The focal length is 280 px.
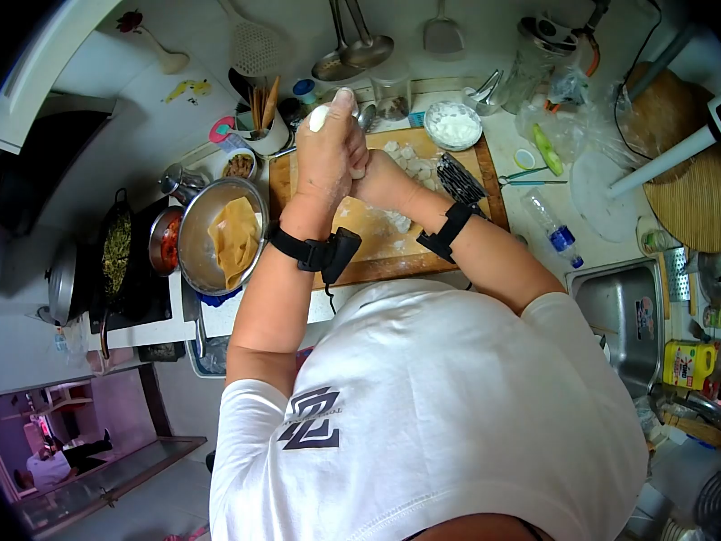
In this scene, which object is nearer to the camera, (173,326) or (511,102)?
(511,102)

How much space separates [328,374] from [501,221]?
53.0 cm

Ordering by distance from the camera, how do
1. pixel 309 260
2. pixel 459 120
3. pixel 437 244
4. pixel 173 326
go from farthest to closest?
pixel 173 326
pixel 459 120
pixel 437 244
pixel 309 260

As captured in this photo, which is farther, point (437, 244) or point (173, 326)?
point (173, 326)

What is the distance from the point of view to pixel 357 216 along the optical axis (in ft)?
2.032

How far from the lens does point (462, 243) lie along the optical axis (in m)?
0.325

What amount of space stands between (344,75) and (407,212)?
0.469 meters

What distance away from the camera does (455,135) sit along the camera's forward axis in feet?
1.874

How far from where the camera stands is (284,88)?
0.622m

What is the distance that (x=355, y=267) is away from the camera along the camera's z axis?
2.072ft

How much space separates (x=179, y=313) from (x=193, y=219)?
303 mm

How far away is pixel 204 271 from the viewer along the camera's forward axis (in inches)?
26.06

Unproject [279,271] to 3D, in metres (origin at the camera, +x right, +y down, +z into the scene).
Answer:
(-0.089, 0.001, 0.296)

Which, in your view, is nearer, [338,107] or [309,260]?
[338,107]

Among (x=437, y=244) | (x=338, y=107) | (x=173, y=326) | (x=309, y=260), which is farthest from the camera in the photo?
(x=173, y=326)

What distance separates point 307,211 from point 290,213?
0.020 m

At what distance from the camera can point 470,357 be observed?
20.4 cm

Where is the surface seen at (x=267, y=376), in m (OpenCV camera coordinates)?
(-0.105, 0.117, 0.284)

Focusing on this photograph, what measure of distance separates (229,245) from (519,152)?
0.818 m

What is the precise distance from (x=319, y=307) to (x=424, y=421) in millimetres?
506

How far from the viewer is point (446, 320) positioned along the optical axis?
0.812ft

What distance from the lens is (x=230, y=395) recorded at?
0.804 feet

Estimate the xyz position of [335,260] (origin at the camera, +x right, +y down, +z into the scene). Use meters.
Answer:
(-0.031, -0.013, 0.346)
